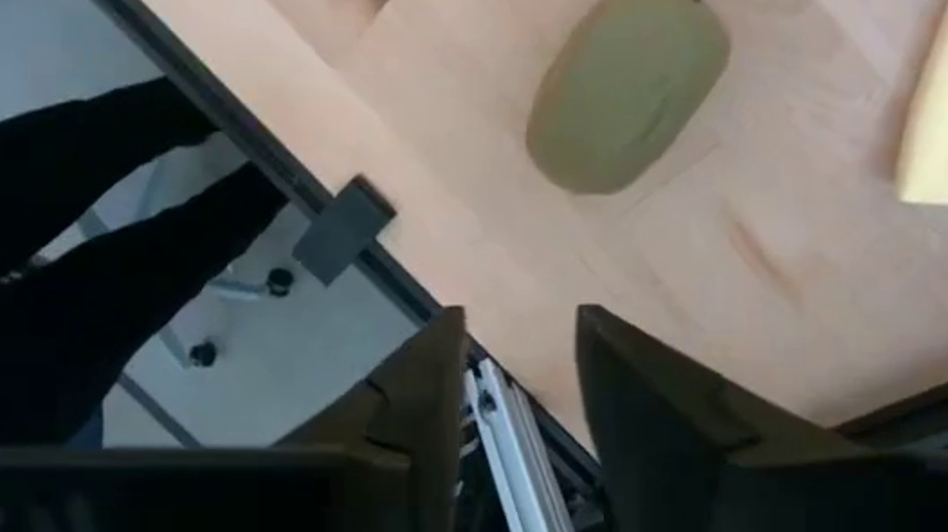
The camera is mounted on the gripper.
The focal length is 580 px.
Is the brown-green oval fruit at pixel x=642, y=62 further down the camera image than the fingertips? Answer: No.
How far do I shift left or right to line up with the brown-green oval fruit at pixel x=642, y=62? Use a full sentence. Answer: The lateral move that lines the hand up with the brown-green oval fruit at pixel x=642, y=62 is 0.040 meters right.
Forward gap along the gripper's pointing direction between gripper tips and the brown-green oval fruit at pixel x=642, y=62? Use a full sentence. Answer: For the fingertips to be even with the brown-green oval fruit at pixel x=642, y=62, the arm must advance 0.073 meters.
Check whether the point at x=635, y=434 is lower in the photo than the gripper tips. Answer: Yes.
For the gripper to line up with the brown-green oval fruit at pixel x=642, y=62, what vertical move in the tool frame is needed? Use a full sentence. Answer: In the wrist camera image, the vertical offset of the brown-green oval fruit at pixel x=642, y=62 from the gripper's pointing line is 0.042 meters up.
